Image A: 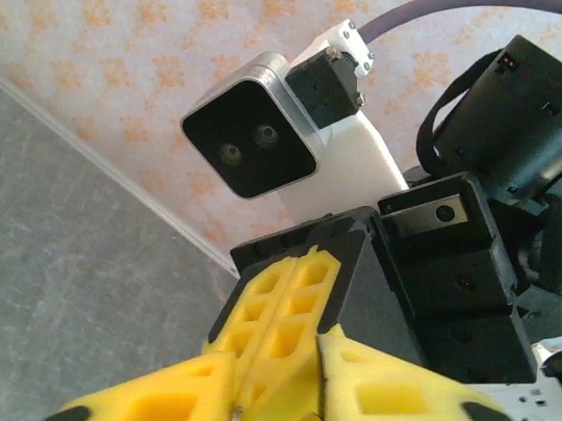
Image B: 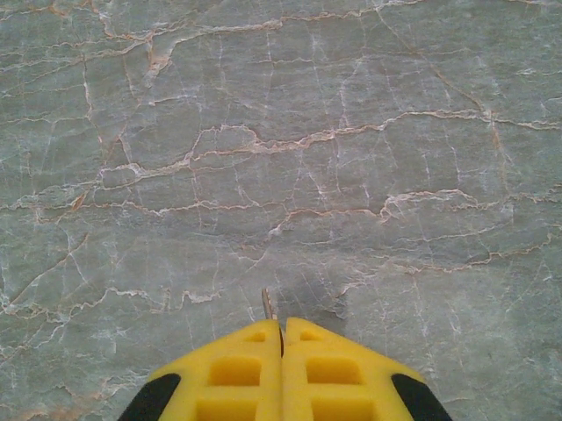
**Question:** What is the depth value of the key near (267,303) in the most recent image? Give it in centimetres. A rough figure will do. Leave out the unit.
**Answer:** 14

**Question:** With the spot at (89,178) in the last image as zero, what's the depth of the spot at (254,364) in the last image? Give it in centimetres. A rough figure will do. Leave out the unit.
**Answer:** -9

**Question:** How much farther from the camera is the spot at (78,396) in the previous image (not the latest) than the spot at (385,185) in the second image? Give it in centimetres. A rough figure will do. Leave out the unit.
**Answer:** 25

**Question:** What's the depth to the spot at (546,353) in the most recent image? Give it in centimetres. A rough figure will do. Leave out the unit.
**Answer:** 13

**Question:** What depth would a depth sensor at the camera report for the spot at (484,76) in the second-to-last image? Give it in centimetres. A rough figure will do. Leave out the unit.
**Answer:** 19

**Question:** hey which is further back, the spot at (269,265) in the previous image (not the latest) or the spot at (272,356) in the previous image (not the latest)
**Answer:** spot at (269,265) in the previous image (not the latest)

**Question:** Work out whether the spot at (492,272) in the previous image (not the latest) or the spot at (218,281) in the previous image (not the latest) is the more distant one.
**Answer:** spot at (218,281) in the previous image (not the latest)

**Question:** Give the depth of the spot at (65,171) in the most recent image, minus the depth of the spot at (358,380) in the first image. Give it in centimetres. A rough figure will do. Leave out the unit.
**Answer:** 9

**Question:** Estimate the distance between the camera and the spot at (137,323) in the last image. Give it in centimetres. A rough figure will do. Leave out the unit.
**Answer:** 14

